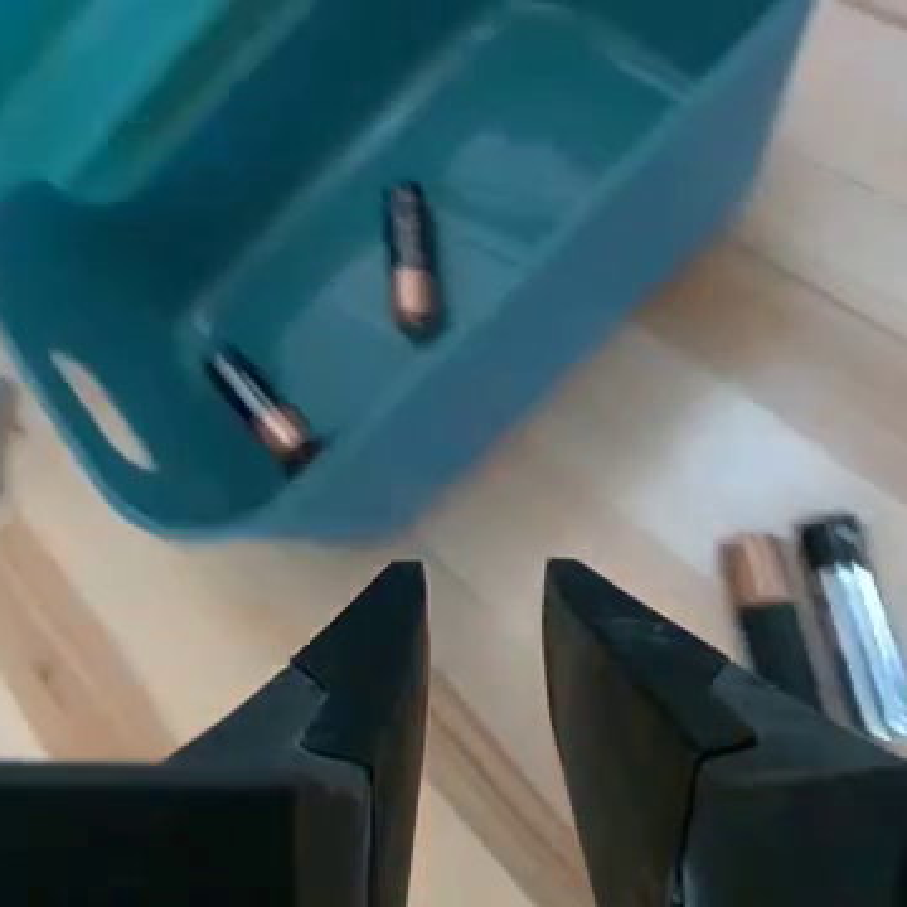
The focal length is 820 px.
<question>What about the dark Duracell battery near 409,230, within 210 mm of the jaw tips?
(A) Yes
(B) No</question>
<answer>(A)</answer>
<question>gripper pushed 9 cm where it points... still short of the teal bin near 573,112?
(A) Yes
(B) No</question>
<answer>(A)</answer>
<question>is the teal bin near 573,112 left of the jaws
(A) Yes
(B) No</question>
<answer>(B)</answer>
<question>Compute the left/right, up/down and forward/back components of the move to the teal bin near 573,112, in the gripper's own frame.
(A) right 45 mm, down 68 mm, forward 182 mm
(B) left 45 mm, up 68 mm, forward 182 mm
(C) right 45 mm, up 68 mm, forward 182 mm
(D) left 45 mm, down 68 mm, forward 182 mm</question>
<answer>(C)</answer>
